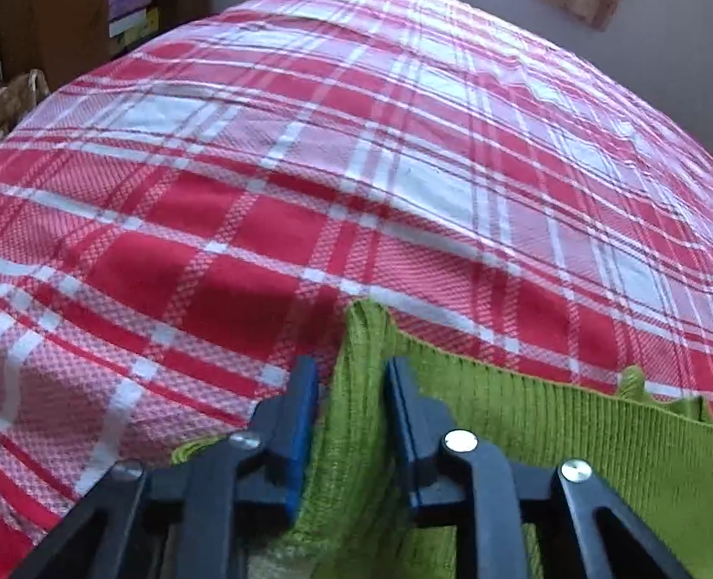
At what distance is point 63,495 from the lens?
70 mm

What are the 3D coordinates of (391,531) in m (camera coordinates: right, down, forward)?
(0.010, 0.065, 0.089)

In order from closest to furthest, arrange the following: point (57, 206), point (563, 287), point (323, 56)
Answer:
point (57, 206)
point (563, 287)
point (323, 56)

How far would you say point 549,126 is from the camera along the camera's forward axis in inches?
12.94

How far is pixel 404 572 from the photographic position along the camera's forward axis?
0.277 ft

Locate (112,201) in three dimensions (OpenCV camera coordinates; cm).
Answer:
(-9.9, -3.5, 13.3)

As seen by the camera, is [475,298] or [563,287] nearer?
[475,298]

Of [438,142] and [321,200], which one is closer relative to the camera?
[321,200]

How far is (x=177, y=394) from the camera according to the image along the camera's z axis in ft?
0.326

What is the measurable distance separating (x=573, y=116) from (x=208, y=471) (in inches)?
19.58

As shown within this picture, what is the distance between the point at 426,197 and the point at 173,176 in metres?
0.120

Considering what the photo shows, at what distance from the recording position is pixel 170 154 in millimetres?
158

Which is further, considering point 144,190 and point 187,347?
point 144,190

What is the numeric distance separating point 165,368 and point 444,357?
0.092m

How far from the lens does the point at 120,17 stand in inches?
39.30

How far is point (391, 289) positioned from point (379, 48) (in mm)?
293

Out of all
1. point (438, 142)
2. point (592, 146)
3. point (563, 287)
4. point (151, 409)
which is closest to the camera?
point (151, 409)

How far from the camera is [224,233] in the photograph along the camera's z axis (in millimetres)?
137

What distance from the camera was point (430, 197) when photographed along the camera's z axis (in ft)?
0.616

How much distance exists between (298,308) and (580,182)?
264 millimetres

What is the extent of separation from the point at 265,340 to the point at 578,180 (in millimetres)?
280

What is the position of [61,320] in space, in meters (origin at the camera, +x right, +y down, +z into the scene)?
(-0.091, 0.011, 0.094)

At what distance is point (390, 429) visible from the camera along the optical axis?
0.098 meters
